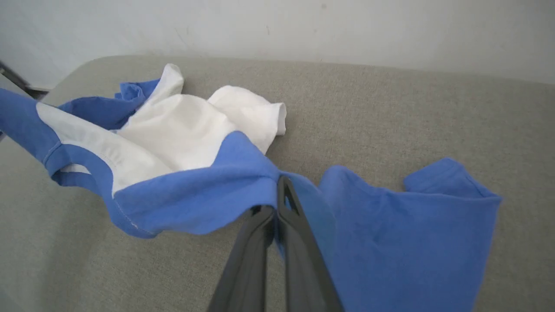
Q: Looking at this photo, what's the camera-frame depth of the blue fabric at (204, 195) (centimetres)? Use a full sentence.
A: The blue fabric at (204, 195) lies at roughly 12.7 centimetres from the camera.
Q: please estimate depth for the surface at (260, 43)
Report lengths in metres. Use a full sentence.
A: Relative to the camera, the surface at (260, 43) sits at a depth of 0.508 metres.
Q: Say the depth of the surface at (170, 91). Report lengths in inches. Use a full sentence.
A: The surface at (170, 91) is at a depth of 12.8 inches.
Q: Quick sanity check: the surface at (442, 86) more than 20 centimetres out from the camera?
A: Yes.
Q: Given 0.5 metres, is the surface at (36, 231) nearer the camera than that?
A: Yes.
